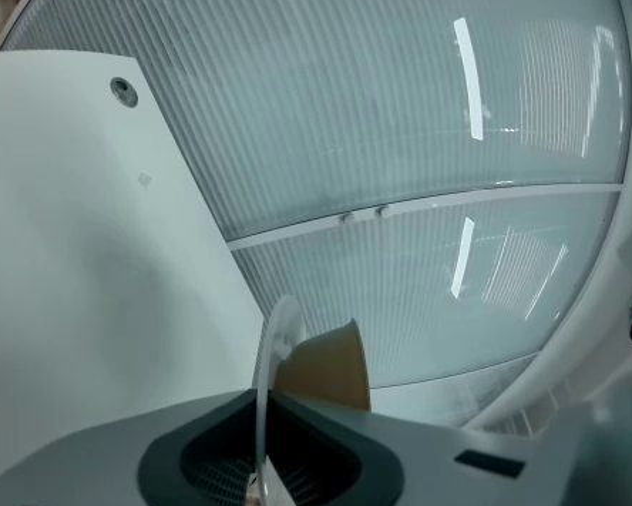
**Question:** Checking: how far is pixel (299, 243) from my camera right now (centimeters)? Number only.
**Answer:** 63.4

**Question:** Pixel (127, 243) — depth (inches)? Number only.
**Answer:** 8.7

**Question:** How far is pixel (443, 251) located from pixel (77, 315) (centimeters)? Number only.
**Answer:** 85.8

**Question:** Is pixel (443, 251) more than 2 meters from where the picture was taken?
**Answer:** no

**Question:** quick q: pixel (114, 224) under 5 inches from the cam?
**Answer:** no

